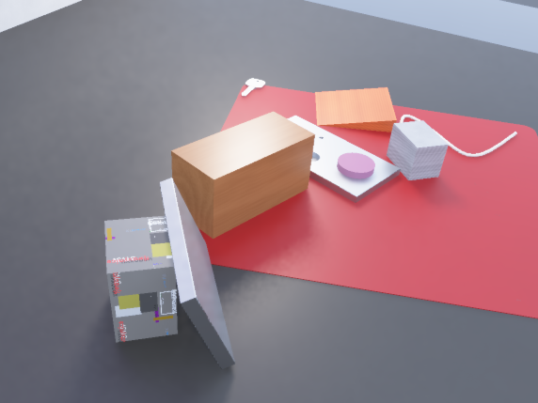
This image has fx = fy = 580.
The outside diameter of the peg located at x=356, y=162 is 1.7 in.
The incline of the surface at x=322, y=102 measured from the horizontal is 10 degrees.
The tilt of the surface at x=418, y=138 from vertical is 90 degrees.
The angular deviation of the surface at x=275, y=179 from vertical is 0 degrees.
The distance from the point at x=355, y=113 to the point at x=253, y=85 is 6.0 in.
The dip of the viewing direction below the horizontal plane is 36 degrees.
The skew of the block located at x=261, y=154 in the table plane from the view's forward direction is 42 degrees.
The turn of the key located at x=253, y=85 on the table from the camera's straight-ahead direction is 19 degrees.
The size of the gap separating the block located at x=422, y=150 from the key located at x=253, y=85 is 8.4 in.
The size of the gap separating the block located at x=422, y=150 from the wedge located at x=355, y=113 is 1.9 in.
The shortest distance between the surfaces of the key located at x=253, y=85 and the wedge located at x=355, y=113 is 2.8 in.
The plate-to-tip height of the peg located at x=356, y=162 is 0.3 in.
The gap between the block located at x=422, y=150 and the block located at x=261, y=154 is 4.7 in.
